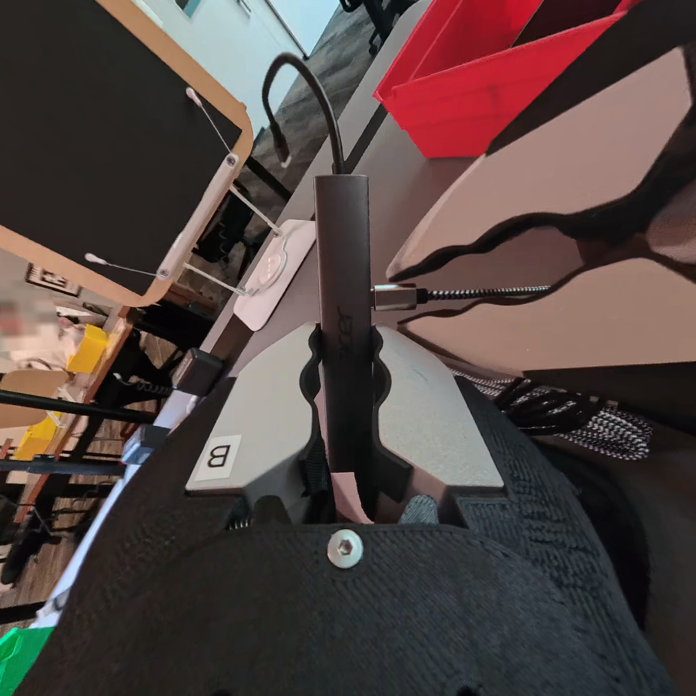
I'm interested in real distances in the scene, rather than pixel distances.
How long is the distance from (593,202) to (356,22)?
185.31 inches

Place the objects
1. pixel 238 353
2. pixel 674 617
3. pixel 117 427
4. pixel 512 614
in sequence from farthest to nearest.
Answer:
1. pixel 117 427
2. pixel 238 353
3. pixel 674 617
4. pixel 512 614

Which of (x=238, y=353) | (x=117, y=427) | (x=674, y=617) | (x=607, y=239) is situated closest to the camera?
(x=607, y=239)

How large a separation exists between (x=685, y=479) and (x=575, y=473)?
0.05m

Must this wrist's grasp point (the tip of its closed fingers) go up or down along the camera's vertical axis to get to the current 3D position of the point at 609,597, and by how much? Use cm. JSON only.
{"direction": "down", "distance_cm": 5.0}

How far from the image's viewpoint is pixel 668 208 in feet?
0.26

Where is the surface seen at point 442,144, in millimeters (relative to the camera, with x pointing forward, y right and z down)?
(342, 111, -239)

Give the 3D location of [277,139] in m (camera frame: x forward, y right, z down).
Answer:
(0.144, -0.035, -0.103)

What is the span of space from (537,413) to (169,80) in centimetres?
56.3

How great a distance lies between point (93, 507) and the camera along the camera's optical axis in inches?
93.28

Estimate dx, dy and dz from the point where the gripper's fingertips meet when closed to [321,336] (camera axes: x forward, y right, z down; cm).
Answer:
(-2.3, -1.0, 0.5)

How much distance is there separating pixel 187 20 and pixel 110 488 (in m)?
4.79

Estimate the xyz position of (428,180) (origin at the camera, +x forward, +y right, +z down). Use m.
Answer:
(0.373, 0.103, -0.214)

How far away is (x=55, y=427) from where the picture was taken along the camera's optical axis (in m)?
1.68

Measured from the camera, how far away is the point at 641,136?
0.218 ft

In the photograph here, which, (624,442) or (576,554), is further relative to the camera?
(624,442)

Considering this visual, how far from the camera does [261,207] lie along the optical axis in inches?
117.82

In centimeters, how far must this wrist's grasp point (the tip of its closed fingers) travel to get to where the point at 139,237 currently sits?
42.8

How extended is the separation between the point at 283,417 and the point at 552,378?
79mm

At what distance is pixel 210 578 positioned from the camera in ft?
0.15

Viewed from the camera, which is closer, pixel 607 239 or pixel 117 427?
pixel 607 239

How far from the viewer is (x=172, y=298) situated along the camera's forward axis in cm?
246.0

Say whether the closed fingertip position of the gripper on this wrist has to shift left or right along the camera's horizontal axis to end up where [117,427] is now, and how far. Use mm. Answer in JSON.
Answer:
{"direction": "left", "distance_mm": 2483}

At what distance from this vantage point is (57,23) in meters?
0.33

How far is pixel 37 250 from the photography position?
385 mm

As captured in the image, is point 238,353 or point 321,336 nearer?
point 321,336

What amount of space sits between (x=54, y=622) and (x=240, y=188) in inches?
85.12
